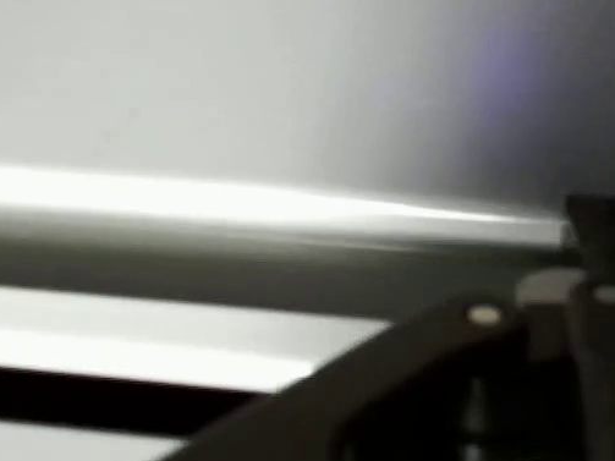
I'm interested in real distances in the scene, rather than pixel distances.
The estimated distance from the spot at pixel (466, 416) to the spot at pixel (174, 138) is 96mm.
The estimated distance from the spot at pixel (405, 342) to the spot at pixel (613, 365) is 26mm.
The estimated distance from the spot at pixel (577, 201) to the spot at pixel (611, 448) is 86mm.
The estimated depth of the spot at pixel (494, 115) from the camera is 179mm.
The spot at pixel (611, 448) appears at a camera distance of 85mm.
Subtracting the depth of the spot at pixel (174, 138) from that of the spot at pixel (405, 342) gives -76mm.
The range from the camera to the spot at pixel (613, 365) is 101mm.
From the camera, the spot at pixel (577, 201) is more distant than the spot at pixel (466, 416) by 46mm.
